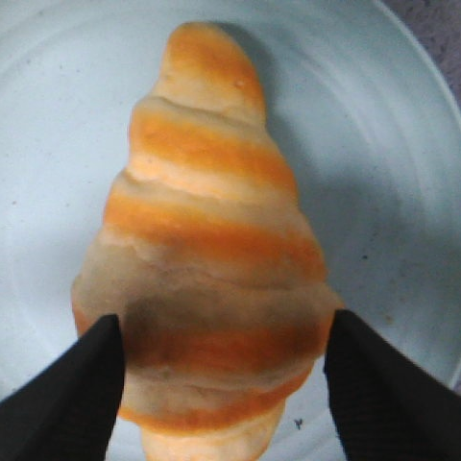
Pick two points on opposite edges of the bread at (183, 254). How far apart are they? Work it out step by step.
Real span ≈ 7.2 cm
Endpoints: (72, 296), (299, 212)
Span in pixels = √((299 − 72)² + (296 − 212)²) = 242 px
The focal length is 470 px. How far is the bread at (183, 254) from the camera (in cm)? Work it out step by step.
Distance from the camera = focal length × real span ÷ span in pixels = 470 × 7.2 ÷ 242 = 14.0 cm
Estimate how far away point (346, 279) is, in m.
0.179
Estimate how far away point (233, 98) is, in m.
0.149
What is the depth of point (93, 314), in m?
0.129
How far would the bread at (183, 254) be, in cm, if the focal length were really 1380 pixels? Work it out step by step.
Distance from the camera = focal length × real span ÷ span in pixels = 1380 × 7.2 ÷ 242 = 41.1 cm
